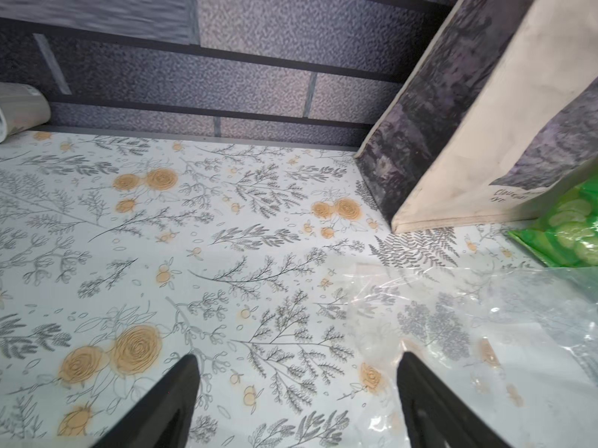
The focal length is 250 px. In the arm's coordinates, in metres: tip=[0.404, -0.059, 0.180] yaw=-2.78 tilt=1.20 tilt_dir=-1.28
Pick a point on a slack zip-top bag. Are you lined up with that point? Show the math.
Slack zip-top bag: at (514, 329)
Going straight down, the gripper lands at: (260, 417)
Offset right in the picture: about 0.299 m
Offset up in the picture: about 0.087 m
Picture right, in the arm's axes = (cos(yaw), sin(yaw)) = (cos(-2.78), sin(-2.78)) = (-0.935, -0.354)
Picture up, in the arm's axes = (-sin(yaw), cos(yaw)) = (0.354, -0.935)
Move = offset right * picture right + offset up * picture up = 0.299 * (-0.935, -0.354) + 0.087 * (0.354, -0.935) = (-0.249, -0.187) m
New position = tip + move = (0.404, -0.059) + (-0.249, -0.187) = (0.155, -0.246) m
Distance to move = sqrt((-0.249)^2 + (-0.187)^2) = 0.311 m
Lined up (within 0.02 m)? 0.311 >= 0.02, so no
